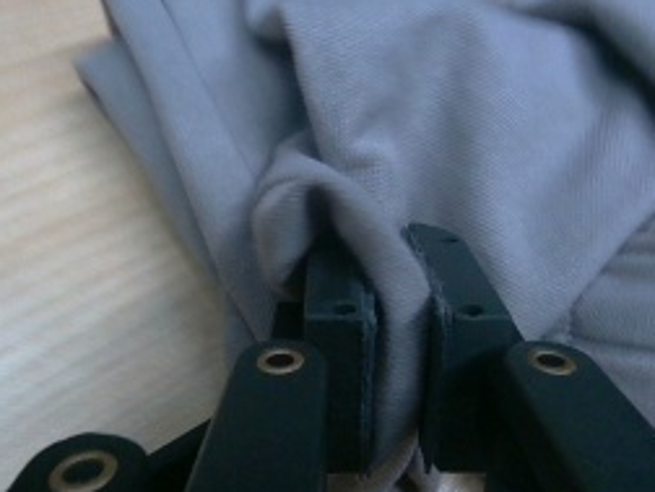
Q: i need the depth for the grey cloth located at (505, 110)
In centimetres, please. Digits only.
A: 12
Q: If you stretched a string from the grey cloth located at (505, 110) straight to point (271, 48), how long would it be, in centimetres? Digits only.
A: 6
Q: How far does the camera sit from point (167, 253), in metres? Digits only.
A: 0.13
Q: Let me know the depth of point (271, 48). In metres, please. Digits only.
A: 0.14
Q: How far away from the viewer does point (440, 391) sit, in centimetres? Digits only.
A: 8
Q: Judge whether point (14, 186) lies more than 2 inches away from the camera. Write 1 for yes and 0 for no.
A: 1
